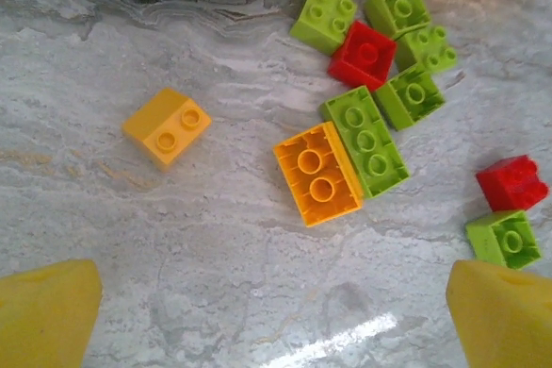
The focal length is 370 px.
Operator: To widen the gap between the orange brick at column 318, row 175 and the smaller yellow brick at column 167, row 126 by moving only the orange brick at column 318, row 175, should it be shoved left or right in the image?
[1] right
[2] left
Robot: [1]
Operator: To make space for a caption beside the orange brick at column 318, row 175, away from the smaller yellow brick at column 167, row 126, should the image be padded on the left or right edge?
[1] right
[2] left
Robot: [1]
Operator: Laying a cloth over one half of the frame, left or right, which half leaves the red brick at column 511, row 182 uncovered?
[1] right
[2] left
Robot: [2]
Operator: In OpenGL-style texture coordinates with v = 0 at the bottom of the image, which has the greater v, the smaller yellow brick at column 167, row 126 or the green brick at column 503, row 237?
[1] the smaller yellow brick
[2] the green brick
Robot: [1]
